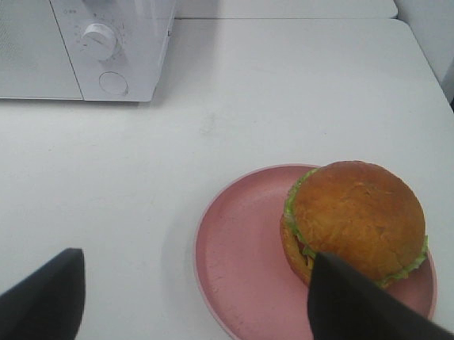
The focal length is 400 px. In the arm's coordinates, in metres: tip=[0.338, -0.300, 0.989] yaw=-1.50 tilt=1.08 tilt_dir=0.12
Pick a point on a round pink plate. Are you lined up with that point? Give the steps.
Round pink plate: at (240, 262)
Where the gripper would land if lowered straight down: below the picture
Error right in the picture ~ 0.026 m
Error up in the picture ~ 0.131 m
Picture right, in the arm's axes = (cos(yaw), sin(yaw)) = (cos(-1.50), sin(-1.50)) = (0.071, -0.997)
Picture up, in the arm's axes = (-sin(yaw), cos(yaw)) = (0.997, 0.071)
Move = error right * picture right + error up * picture up = 0.026 * (0.071, -0.997) + 0.131 * (0.997, 0.071) = (0.132, -0.017) m
New position = tip + move = (0.338, -0.300) + (0.132, -0.017) = (0.470, -0.317) m
Distance to move = sqrt(0.132**2 + (-0.017)**2) = 0.133 m
Lined up (within 0.02 m)? 0.133 >= 0.02, so no
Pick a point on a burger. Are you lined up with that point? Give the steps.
Burger: at (355, 218)
Where the gripper would land if lowered straight down: below the picture
Error right in the picture ~ 0.107 m
Error up in the picture ~ 0.114 m
Picture right, in the arm's axes = (cos(yaw), sin(yaw)) = (cos(-1.50), sin(-1.50)) = (0.071, -0.997)
Picture up, in the arm's axes = (-sin(yaw), cos(yaw)) = (0.997, 0.071)
Move = error right * picture right + error up * picture up = 0.107 * (0.071, -0.997) + 0.114 * (0.997, 0.071) = (0.121, -0.099) m
New position = tip + move = (0.338, -0.300) + (0.121, -0.099) = (0.459, -0.399) m
Distance to move = sqrt(0.121**2 + (-0.099)**2) = 0.156 m
Lined up (within 0.02 m)? 0.156 >= 0.02, so no
